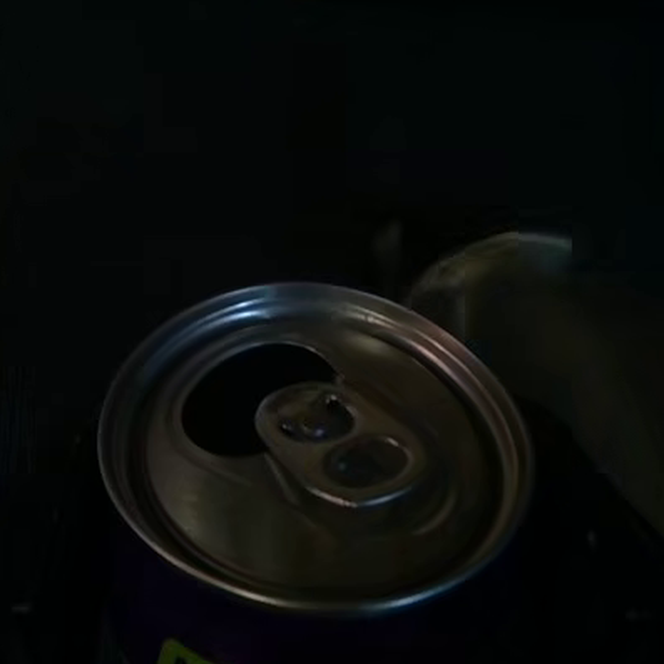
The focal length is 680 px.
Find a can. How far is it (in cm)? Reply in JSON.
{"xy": [315, 464], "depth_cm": 7.7}
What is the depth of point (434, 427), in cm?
8.2
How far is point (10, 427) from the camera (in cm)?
53.3
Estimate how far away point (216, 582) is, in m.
0.065
